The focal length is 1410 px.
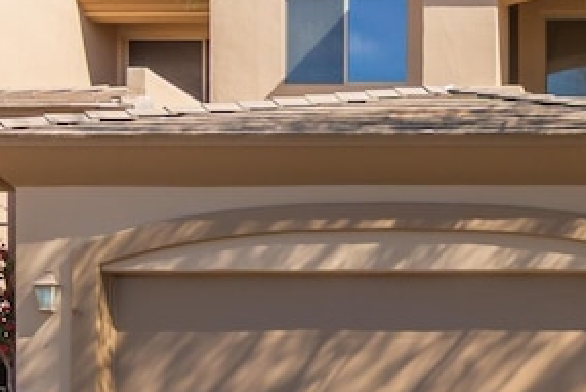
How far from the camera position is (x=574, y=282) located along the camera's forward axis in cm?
1263

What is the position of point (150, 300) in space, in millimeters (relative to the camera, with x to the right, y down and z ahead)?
(-1311, 968, 13210)

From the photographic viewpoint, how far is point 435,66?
1879cm

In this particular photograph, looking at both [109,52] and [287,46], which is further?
[109,52]

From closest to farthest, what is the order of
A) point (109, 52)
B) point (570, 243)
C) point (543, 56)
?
1. point (570, 243)
2. point (543, 56)
3. point (109, 52)

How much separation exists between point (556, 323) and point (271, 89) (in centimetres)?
845

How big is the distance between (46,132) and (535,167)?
4370 mm

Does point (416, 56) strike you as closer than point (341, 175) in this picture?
No

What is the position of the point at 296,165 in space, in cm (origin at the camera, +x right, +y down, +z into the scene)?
(3, -28, 1276)

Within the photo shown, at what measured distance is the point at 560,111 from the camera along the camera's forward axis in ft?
43.1

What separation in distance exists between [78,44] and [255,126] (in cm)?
1163

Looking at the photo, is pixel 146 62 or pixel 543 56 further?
pixel 146 62

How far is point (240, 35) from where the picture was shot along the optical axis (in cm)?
2032

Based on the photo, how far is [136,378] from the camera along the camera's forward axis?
13.2 metres

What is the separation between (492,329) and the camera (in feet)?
41.7

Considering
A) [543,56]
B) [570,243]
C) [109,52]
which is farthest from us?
[109,52]

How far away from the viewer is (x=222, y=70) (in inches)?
800

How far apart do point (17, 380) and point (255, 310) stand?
2.24 metres

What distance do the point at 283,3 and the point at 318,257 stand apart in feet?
27.0

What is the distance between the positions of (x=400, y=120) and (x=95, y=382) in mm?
3623

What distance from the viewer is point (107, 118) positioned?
13193mm

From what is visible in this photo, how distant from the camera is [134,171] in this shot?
13.0m

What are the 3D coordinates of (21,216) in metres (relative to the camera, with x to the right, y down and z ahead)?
(-2.48, 0.19, 13.21)
